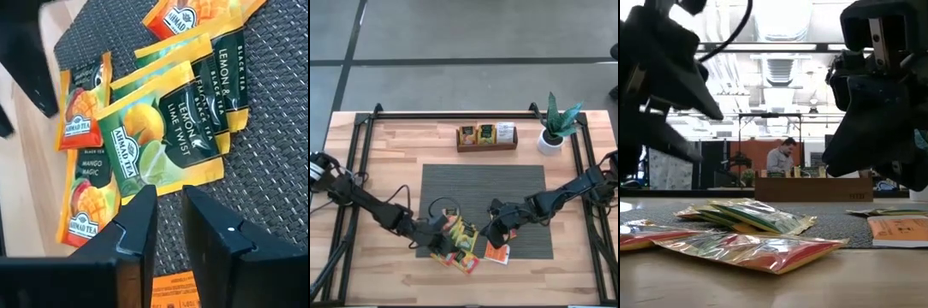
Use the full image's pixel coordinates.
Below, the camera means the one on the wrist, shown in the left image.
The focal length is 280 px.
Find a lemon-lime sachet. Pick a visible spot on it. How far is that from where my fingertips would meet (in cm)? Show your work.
Where the fingertips would meet: pixel (173, 200), depth ≈ 10.9 cm
Lemon-lime sachet: pixel (153, 137), depth ≈ 16.4 cm
Forward = object depth - fingertip depth = 16.4 - 10.9 = 5.5 cm
Right of the fingertips ≈ -0.6 cm
Down from the fingertips ≈ -2.7 cm
Total distance = √(forward² + right² + down²) = √(5.5² + (-0.6)² + (-2.7)²) = 6.2 cm
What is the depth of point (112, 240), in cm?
6.4
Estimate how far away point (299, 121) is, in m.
0.126
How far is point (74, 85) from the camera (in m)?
0.244
